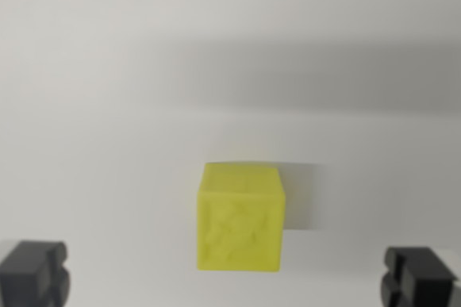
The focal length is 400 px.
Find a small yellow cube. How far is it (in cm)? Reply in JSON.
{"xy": [241, 197], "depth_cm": 24.7}
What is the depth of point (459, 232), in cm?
31.0
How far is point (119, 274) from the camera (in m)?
0.326
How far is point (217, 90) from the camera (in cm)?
28.1
